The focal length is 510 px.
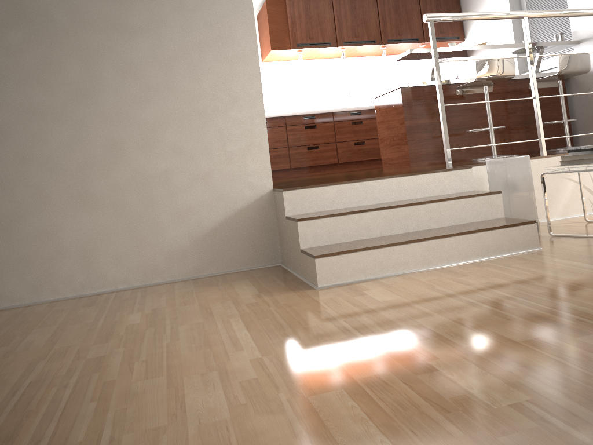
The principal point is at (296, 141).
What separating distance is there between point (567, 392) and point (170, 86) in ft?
7.98

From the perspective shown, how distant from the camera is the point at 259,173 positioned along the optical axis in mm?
3039

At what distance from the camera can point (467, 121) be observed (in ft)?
16.0

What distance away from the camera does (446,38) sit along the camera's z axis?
685 cm

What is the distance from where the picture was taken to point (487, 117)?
14.7ft

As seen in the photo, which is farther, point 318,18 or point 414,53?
point 318,18

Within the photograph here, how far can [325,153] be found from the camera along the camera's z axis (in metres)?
6.27

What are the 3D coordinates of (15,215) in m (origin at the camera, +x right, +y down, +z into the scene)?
(-1.49, 0.39, 2.69)

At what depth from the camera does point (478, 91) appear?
4.69 metres

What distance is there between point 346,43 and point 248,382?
18.1 feet

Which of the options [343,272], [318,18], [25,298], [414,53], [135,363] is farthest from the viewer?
[318,18]

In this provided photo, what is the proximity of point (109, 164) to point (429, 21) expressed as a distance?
2246mm

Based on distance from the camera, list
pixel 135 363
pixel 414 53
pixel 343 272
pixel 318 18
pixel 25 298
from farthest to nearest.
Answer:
pixel 318 18, pixel 414 53, pixel 25 298, pixel 343 272, pixel 135 363

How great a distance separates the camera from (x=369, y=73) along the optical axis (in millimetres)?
7198

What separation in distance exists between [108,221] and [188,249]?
470mm

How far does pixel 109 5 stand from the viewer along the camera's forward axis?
2901 mm

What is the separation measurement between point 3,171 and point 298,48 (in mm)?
4146

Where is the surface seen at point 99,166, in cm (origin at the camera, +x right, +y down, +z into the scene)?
(-109, 14, 282)

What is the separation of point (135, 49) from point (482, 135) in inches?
134

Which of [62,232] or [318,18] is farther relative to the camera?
[318,18]

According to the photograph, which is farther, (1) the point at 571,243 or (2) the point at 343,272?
(1) the point at 571,243

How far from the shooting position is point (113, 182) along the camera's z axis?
2.83 meters

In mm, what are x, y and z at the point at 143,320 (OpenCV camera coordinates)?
(-633, 741, 2096)
